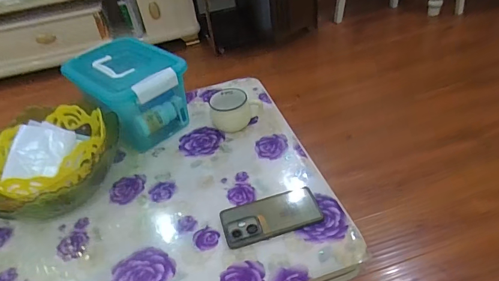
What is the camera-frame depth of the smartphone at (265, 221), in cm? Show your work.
Opposite edges: (223, 232), (317, 203)
Actual span parallel to the image plane: about 16.1 cm
Span in pixels = sqrt((317 - 223)^2 + (232 - 203)^2) = 98 px
Focal length: about 380 px
Depth = focal length * actual span / span in pixels = 380 * 16.1 / 98 = 62.4 cm
